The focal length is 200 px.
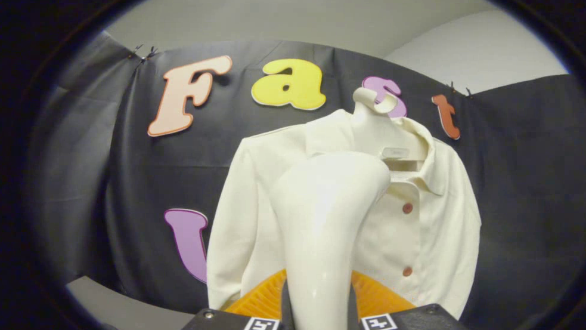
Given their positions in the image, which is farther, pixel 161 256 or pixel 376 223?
pixel 161 256

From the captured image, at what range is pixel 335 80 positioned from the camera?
25.10 inches

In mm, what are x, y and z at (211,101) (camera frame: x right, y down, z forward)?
(-253, -229, 538)

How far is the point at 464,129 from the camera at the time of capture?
28.35 inches

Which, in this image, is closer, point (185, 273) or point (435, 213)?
point (435, 213)

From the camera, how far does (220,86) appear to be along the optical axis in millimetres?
553

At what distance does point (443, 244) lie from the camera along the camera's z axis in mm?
200

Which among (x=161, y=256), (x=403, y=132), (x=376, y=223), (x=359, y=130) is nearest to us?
(x=376, y=223)

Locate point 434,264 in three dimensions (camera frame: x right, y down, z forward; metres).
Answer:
(0.200, 0.158, 0.188)

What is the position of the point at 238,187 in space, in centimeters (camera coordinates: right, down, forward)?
(-5.8, 2.5, 19.8)

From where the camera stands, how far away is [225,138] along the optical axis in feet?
1.736

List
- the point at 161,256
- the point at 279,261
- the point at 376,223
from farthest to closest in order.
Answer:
the point at 161,256 → the point at 376,223 → the point at 279,261

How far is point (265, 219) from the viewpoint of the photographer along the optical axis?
0.184 m

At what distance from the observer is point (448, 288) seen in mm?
176

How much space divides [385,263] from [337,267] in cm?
13.5

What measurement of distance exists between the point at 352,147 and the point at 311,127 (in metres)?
0.056

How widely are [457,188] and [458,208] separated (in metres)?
0.040

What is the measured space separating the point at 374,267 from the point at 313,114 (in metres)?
0.522

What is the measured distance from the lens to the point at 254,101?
56.4cm

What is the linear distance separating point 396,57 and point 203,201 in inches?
91.40

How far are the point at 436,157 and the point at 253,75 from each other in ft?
1.943

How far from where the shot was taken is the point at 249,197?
0.194 meters

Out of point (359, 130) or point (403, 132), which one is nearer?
point (359, 130)
